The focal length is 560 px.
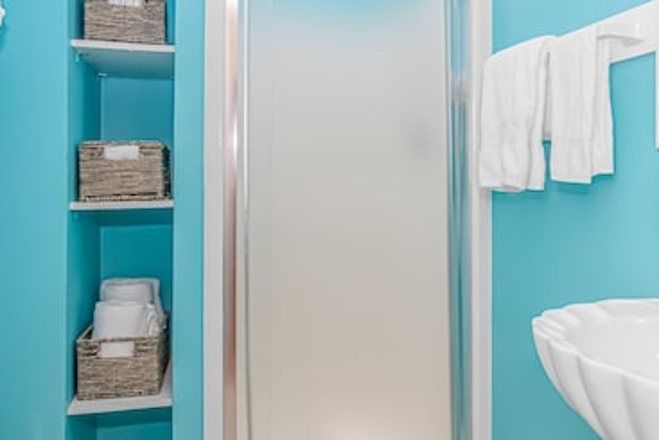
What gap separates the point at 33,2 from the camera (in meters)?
1.54

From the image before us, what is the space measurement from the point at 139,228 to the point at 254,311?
70 centimetres

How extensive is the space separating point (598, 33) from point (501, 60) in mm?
348

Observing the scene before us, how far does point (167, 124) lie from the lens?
2193mm

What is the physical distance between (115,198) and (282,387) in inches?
30.9

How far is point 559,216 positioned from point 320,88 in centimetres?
81

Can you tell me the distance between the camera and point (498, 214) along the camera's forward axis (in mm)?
1875

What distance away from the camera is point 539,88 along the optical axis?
143cm

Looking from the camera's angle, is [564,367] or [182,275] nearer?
[564,367]

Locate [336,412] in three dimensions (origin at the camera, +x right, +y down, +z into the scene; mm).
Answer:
(24, 615, 1861)

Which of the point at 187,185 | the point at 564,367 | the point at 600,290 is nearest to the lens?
the point at 564,367

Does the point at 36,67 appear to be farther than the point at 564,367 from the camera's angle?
Yes

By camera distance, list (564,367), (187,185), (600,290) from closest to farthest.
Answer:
1. (564,367)
2. (600,290)
3. (187,185)

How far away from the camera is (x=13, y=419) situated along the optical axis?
5.34ft

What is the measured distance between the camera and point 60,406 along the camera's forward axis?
1.65m

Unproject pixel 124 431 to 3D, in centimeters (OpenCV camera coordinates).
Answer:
(-78, 80, 220)

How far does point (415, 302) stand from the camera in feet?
6.23

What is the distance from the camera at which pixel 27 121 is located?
5.13ft

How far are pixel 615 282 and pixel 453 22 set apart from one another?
3.28 feet

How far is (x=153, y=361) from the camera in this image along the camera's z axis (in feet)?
5.78

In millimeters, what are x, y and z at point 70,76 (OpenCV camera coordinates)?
(-761, -425, 1618)

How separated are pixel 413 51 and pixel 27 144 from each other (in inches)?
47.9

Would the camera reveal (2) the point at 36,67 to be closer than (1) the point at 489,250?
Yes
